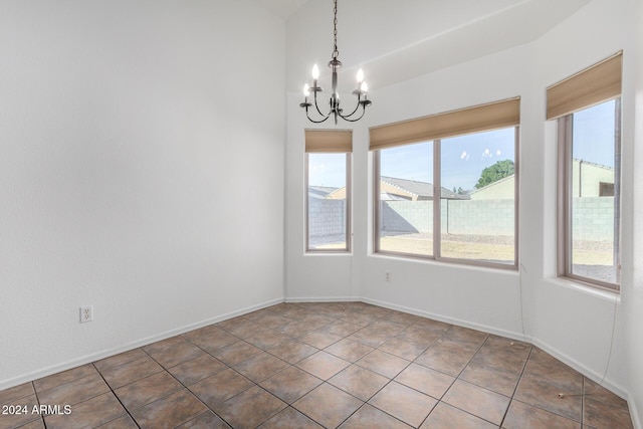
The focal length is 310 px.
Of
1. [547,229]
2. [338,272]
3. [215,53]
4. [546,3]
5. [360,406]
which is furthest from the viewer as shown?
[338,272]

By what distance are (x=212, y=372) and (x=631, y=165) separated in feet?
10.4

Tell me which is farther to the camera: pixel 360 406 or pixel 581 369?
pixel 581 369

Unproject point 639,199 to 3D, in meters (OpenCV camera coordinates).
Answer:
(1.76, -0.08, 1.71)

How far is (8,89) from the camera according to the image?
82.4 inches

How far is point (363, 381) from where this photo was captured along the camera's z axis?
2.20 meters

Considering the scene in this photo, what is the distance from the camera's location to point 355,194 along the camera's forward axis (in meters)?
4.01

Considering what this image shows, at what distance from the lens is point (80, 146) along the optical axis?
2.40 metres

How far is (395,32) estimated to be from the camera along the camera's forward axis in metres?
3.06

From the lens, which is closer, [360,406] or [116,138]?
[360,406]

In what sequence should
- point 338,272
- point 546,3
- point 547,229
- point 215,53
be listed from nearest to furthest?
point 546,3
point 547,229
point 215,53
point 338,272

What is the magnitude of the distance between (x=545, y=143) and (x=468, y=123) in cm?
76

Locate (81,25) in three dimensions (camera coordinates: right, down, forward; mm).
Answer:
(-1860, -1466, 2395)

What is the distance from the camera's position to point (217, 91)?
330 cm

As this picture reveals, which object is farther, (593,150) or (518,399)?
(593,150)

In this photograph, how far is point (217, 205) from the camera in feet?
10.9

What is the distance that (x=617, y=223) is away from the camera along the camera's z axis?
2.21 metres

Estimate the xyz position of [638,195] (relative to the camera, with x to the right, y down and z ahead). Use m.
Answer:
(1.78, -0.11, 1.73)

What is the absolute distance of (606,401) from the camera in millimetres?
1978

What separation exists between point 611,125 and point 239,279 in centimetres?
361

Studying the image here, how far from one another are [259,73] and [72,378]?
3.41 metres

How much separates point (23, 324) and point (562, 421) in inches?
140

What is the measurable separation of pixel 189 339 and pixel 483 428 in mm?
2470
